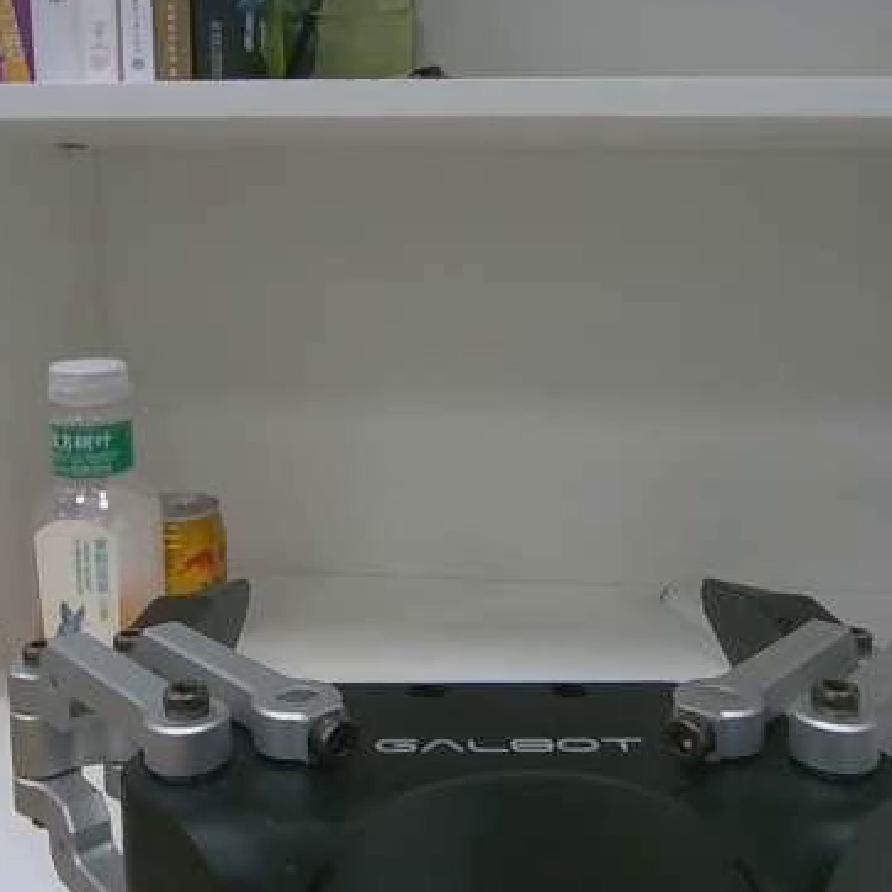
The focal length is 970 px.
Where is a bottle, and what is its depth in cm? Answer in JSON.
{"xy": [97, 558], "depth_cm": 48.9}
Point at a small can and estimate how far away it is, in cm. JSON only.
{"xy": [190, 516], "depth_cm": 62.3}
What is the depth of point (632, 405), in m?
0.722
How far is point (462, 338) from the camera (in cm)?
72.3
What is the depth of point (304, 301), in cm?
72.8
